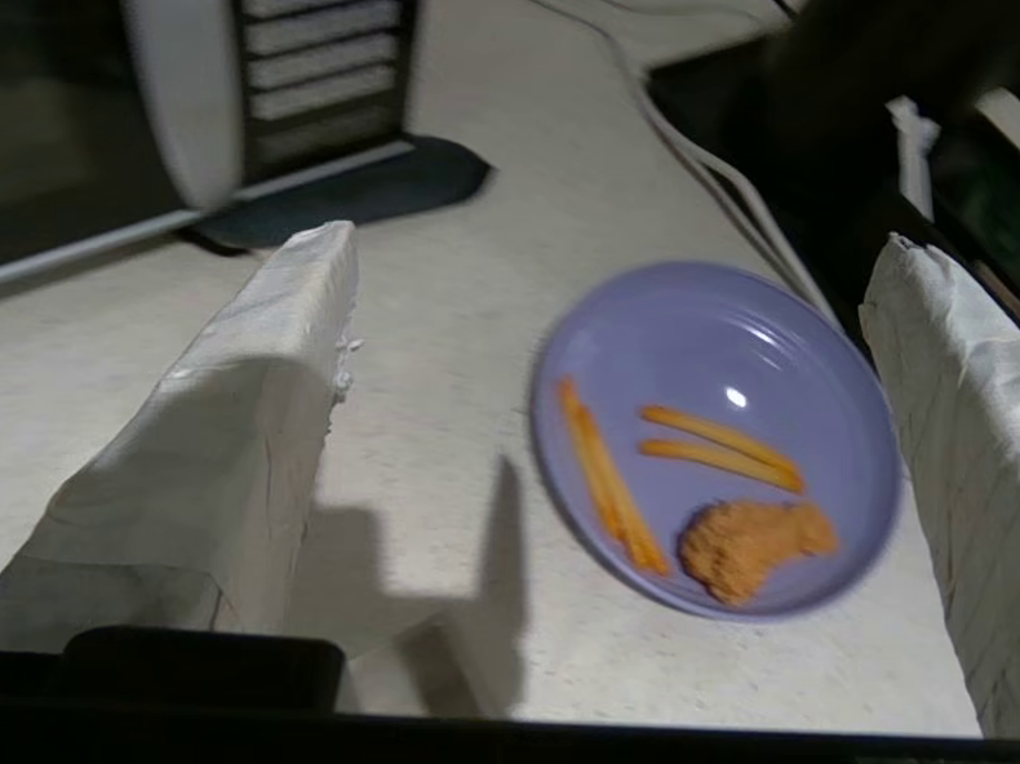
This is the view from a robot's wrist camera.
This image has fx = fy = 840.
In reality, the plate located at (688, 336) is 18.9 centimeters wide.
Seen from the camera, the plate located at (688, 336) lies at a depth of 45.6 centimeters.
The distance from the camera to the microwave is 28.5 centimeters.
